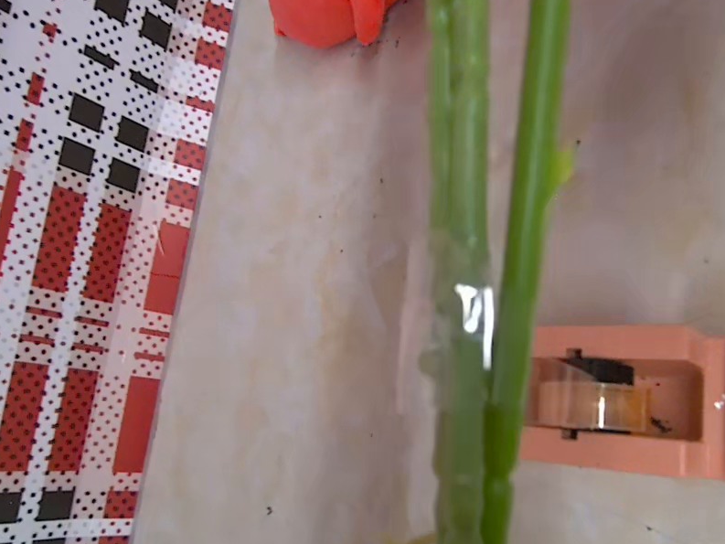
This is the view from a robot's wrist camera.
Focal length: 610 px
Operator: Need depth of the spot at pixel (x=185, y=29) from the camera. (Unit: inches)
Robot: 21.1 inches.
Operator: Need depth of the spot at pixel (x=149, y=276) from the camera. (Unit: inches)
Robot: 20.1 inches.
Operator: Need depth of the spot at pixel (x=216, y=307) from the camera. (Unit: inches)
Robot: 17.3 inches.
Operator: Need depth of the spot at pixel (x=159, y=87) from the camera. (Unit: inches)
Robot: 20.5 inches.
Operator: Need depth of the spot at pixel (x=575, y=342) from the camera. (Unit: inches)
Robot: 7.7 inches.
